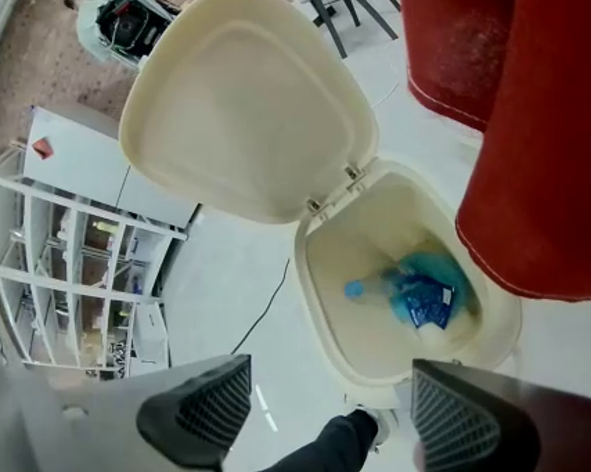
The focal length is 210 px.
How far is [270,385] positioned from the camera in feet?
2.538

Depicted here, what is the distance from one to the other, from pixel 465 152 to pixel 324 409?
3.214 ft

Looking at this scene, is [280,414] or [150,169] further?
[280,414]

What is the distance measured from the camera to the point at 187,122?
0.537 feet

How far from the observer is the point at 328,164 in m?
0.244

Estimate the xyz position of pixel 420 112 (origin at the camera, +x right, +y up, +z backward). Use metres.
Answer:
(0.447, 0.477, -0.648)

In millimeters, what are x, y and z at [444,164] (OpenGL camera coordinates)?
(456, 238, -542)

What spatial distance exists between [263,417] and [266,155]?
1.050 m

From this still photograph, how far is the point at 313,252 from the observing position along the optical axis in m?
0.302

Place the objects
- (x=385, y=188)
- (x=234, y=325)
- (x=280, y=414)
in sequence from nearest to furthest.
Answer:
(x=385, y=188)
(x=280, y=414)
(x=234, y=325)

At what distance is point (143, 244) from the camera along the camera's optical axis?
1.838 meters

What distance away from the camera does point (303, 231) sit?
29.6 centimetres

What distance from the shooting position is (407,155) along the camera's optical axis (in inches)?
25.18

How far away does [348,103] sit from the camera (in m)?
0.185

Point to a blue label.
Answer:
[422,292]

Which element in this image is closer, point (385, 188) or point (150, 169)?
point (150, 169)

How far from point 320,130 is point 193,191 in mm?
145

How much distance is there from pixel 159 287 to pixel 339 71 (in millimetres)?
2818
